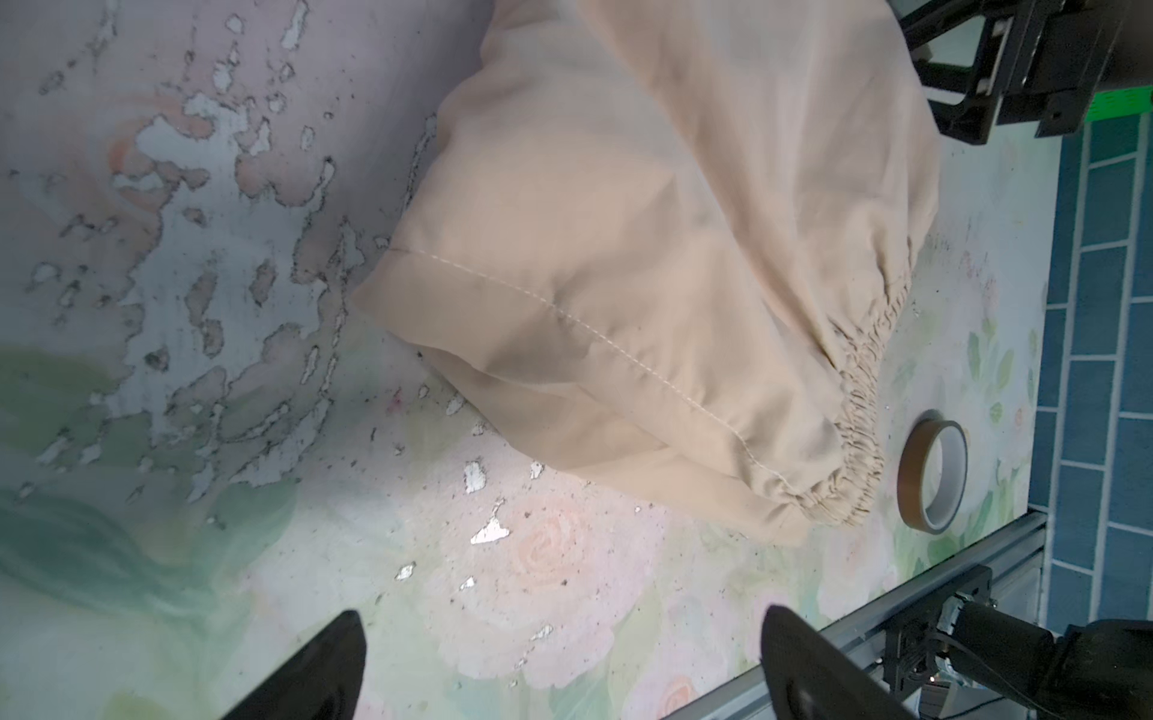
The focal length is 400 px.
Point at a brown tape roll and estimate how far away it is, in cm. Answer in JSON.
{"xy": [926, 516], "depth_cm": 36.1}
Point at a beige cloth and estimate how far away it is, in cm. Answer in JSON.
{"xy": [646, 266], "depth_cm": 12.3}
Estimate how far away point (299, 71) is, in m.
0.126
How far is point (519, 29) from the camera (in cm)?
11.9
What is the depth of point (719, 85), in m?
0.149
